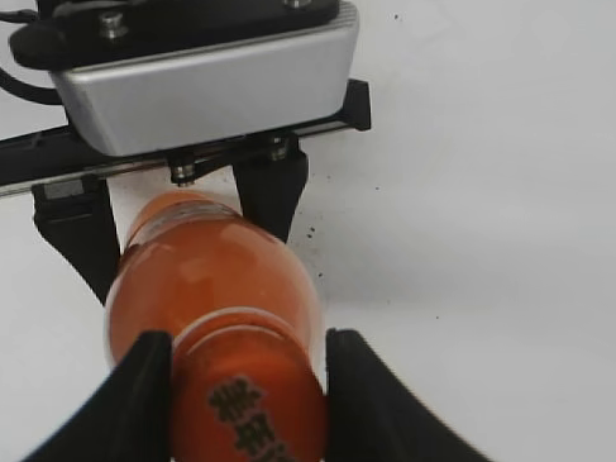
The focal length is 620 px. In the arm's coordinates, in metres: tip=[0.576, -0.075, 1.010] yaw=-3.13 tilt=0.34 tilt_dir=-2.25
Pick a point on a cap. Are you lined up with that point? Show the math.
Cap: pixel (247, 433)
Going straight down, the gripper lands at: (251, 381)
Gap right in the image ≈ -0.004 m
Gap up in the image ≈ -0.005 m
Image right, in the arm's axes = (cos(yaw), sin(yaw)) = (cos(-3.13), sin(-3.13)) = (-1.000, -0.012)
Image up, in the arm's axes = (-sin(yaw), cos(yaw)) = (0.012, -1.000)
Move = gap right × image right + gap up × image up = -0.004 × (-1.000, -0.012) + (-0.005) × (0.012, -1.000) = (0.004, 0.005) m
New position = tip + move = (0.576, -0.075) + (0.004, 0.005) = (0.580, -0.070) m
Distance to move = √(0.004² + 0.005²) = 0.006 m
Lined up (within 0.02 m)? 0.006 < 0.02, so yes
